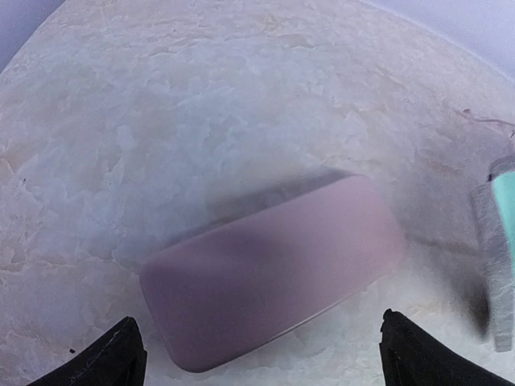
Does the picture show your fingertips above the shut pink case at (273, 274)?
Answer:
no
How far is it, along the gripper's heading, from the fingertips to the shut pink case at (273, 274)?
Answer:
51 millimetres
